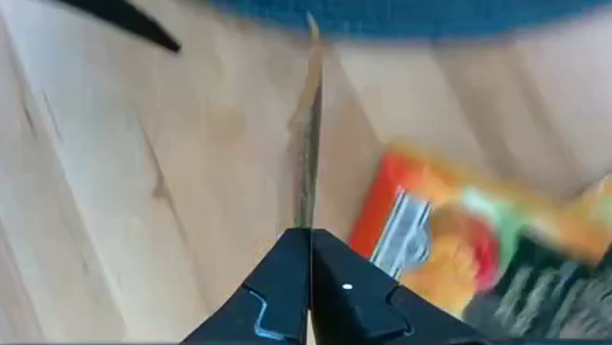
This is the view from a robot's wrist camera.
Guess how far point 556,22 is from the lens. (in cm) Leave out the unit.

15.2

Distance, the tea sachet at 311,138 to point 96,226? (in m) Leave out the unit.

0.104

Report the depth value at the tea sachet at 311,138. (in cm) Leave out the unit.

17.2

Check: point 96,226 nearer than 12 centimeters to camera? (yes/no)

No.

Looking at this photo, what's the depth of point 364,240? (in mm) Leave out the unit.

166

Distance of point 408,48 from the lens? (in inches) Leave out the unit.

6.4

